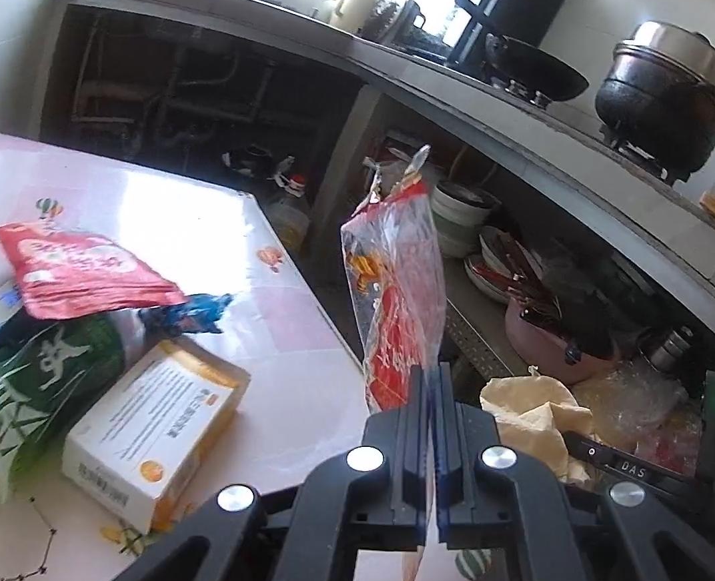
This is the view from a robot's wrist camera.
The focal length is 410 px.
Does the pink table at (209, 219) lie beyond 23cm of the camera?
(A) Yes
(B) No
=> A
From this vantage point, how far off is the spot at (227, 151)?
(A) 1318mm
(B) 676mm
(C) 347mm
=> A
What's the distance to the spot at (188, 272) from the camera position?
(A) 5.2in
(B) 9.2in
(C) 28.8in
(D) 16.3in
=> D
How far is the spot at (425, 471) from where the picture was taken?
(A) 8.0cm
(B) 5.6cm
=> A
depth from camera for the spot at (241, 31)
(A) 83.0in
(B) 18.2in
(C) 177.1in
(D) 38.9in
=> D
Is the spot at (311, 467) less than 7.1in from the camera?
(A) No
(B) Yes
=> A
